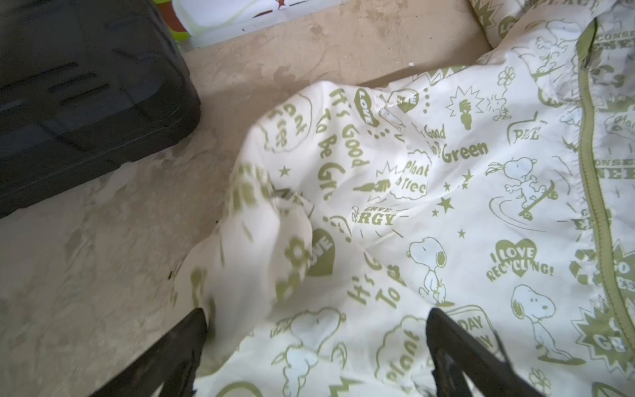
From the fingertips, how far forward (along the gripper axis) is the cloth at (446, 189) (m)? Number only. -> 0.118
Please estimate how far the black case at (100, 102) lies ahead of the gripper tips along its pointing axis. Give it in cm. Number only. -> 9.4
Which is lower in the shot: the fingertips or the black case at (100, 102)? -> the fingertips
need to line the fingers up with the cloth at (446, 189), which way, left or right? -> right
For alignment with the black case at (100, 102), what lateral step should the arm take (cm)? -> 14.2 left
